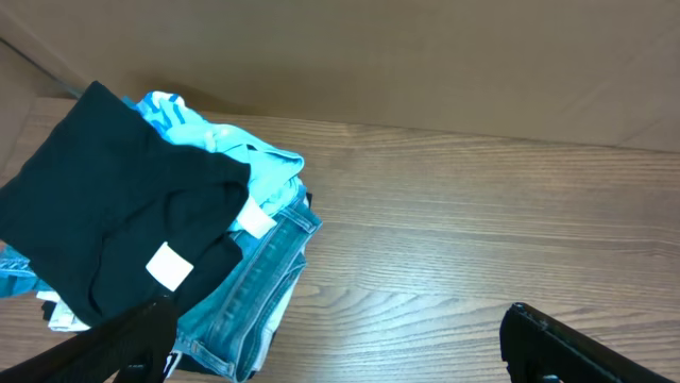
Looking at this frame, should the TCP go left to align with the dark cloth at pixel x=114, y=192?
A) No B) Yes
B) Yes
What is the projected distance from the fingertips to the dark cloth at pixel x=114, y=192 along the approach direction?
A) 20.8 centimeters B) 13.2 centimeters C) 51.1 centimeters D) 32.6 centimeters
A) 20.8 centimeters
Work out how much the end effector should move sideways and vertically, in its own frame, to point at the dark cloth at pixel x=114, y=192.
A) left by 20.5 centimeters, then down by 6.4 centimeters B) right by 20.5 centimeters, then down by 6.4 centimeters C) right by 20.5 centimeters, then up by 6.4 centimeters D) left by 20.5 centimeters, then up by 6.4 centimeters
A) left by 20.5 centimeters, then down by 6.4 centimeters
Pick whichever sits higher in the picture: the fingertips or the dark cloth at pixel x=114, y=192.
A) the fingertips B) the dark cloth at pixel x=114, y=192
B) the dark cloth at pixel x=114, y=192
